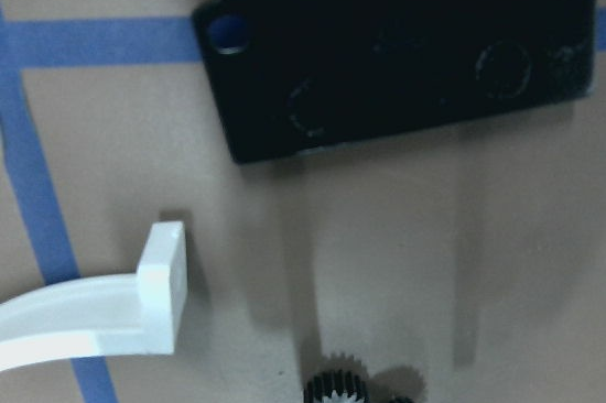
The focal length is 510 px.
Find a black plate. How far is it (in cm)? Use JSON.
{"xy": [397, 69], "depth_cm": 11.5}
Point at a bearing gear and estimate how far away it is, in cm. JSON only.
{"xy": [338, 396], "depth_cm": 16.1}
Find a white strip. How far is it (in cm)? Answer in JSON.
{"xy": [122, 312], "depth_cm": 13.0}
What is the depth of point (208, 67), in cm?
11.2
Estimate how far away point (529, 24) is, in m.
0.113
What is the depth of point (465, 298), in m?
0.160
